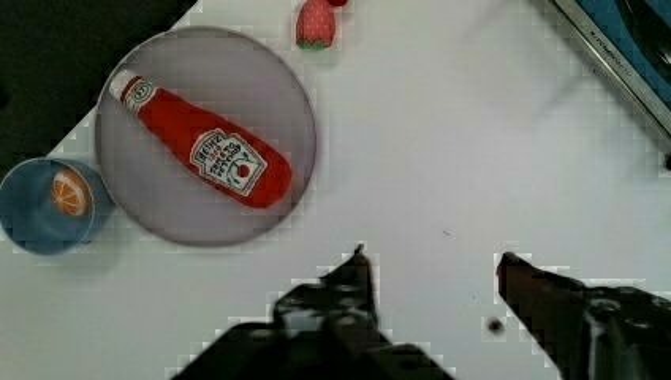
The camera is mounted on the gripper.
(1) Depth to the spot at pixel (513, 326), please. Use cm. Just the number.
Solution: 58
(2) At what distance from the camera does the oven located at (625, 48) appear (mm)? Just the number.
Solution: 551
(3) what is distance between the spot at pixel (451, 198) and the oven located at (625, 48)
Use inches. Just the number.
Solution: 10
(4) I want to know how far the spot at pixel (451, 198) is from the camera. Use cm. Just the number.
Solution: 59
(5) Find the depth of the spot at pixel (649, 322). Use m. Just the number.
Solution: 0.11
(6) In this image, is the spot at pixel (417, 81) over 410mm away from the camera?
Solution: Yes.
